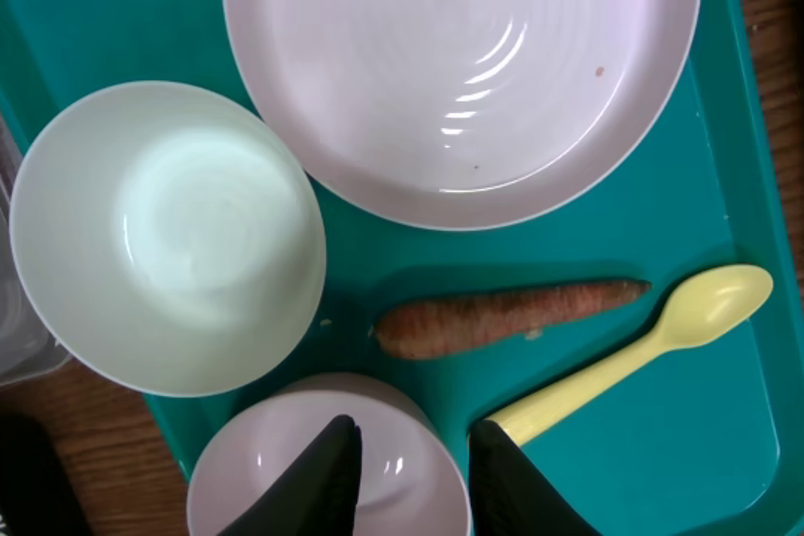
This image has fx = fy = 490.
Q: Estimate the straight-line distance from the gripper tips to the pinkish-white round bowl located at [413, 496]. I need it in cm. A rough figure will do. Digits only.
A: 17
